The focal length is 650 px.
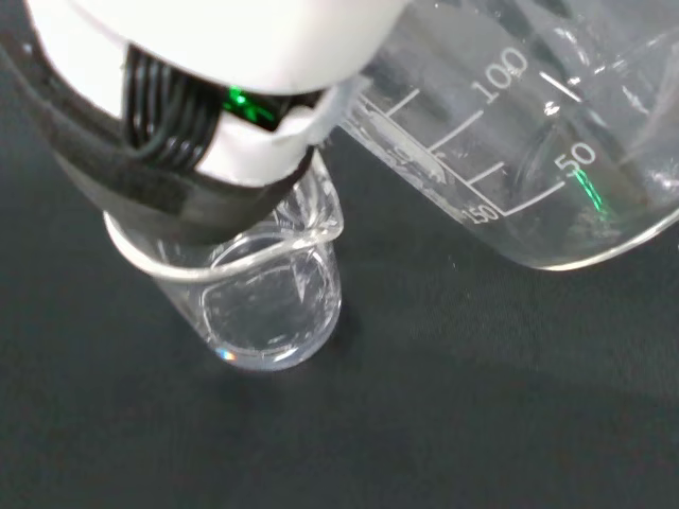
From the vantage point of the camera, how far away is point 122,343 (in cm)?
28.9

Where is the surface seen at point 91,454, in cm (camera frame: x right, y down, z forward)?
(-10.2, 8.1, 26.6)

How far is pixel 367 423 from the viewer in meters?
0.263

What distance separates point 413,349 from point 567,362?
0.063 m

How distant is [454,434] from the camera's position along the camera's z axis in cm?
25.8

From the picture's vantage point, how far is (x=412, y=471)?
252 millimetres

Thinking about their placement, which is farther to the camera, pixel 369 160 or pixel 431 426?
pixel 369 160

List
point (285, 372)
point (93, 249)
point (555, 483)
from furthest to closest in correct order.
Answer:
point (93, 249), point (285, 372), point (555, 483)

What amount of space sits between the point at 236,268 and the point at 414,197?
0.462 feet

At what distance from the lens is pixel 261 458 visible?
26.0 centimetres

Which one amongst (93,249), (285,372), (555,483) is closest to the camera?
(555,483)

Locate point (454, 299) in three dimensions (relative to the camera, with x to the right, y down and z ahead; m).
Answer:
(0.049, 0.019, 0.285)

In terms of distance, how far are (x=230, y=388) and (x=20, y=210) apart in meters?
0.149

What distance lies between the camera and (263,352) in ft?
0.850

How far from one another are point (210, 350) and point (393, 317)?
0.081 meters

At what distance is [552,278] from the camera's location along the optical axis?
28.6 centimetres

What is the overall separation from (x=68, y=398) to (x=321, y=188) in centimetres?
15.7

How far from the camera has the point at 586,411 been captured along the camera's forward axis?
0.258 meters

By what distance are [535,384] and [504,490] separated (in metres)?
0.044

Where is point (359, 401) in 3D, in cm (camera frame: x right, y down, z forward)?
(0.7, 6.0, 26.7)

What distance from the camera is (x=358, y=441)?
0.852 feet

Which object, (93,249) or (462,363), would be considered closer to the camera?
(462,363)
